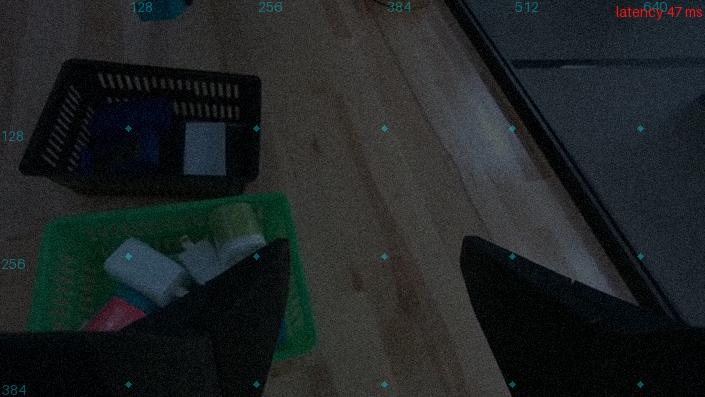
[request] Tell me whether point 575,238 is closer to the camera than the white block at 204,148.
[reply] No
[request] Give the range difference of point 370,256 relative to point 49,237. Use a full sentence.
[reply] Taking point 49,237 as the reference, point 370,256 is farther away by 4.1 inches.
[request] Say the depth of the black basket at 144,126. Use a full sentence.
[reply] The black basket at 144,126 is at a depth of 11.8 inches.
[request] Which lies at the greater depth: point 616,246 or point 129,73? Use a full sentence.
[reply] As for point 616,246 and point 129,73, the farther away is point 616,246.
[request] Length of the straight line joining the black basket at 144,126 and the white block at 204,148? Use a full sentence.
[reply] The straight-line distance between the black basket at 144,126 and the white block at 204,148 is 1.9 inches.
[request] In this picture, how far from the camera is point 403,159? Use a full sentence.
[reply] From the viewpoint of this photo, point 403,159 is 15.1 inches away.
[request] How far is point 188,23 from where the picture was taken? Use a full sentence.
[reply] The estimated depth of point 188,23 from the camera is 16.4 inches.
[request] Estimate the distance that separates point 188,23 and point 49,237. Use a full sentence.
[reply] The estimated distance from point 49,237 to point 188,23 is 11.9 inches.
